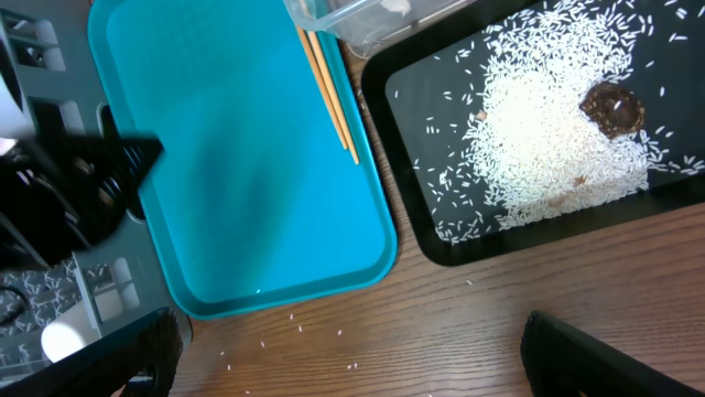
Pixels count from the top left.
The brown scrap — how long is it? 0.044 m
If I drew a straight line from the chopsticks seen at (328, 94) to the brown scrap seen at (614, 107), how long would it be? 0.230 m
